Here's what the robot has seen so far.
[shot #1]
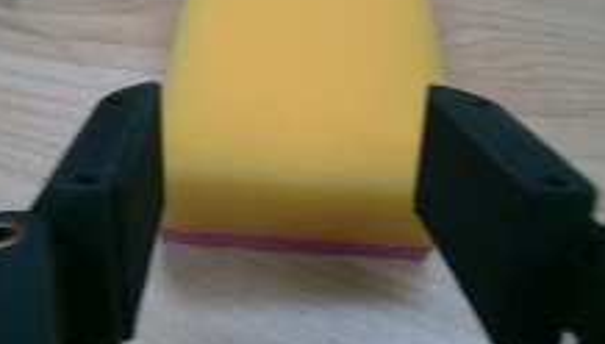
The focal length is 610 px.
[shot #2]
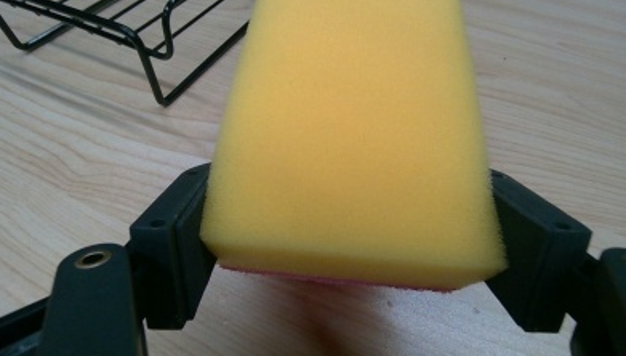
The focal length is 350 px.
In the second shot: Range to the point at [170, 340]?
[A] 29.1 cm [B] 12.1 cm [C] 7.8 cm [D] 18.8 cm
[B] 12.1 cm
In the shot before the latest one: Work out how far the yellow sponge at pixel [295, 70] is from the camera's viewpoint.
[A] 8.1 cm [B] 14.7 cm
[B] 14.7 cm
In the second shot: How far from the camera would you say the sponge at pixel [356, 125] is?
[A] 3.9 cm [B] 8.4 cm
[B] 8.4 cm
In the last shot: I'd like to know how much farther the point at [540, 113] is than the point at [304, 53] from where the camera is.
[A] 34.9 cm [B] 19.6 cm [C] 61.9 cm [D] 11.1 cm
[D] 11.1 cm
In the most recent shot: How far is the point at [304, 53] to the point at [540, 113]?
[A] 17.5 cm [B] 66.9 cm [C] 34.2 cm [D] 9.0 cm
[A] 17.5 cm
